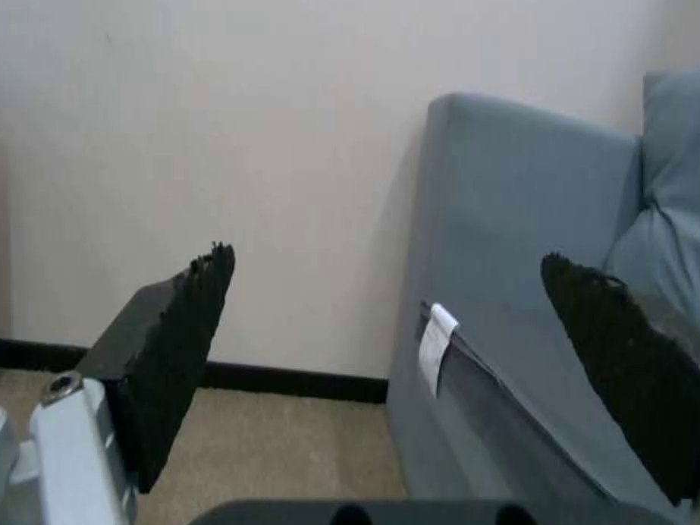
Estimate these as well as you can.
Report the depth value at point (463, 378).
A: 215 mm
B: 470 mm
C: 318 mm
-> B
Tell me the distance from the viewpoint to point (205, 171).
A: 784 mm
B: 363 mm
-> A
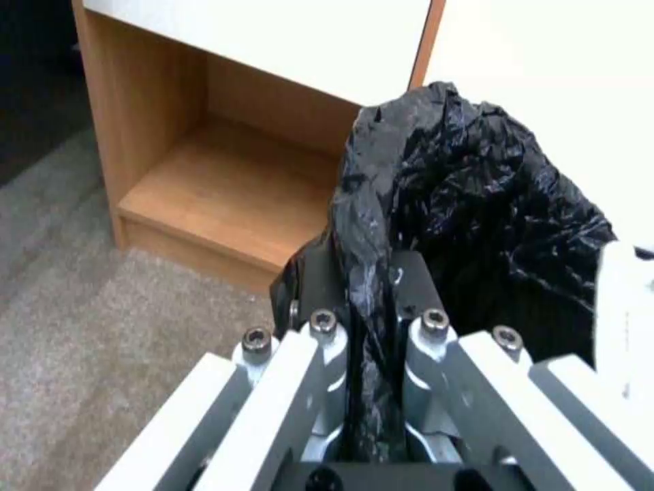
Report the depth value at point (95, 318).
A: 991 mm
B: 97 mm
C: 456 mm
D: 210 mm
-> C
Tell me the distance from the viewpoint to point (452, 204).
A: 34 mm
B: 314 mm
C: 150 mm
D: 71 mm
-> C
